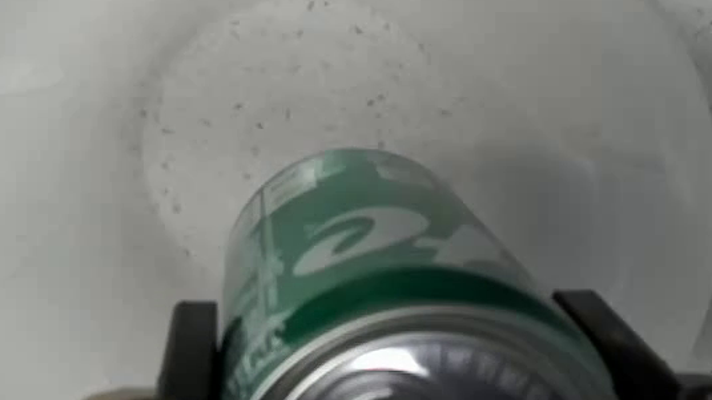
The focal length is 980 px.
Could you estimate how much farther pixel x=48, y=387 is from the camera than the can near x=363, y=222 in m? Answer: around 0.114m
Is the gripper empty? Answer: No, it is holding something between its dark fingers.
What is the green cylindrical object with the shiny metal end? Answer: A can
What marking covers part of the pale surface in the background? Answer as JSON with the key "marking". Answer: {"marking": "small dark specks"}
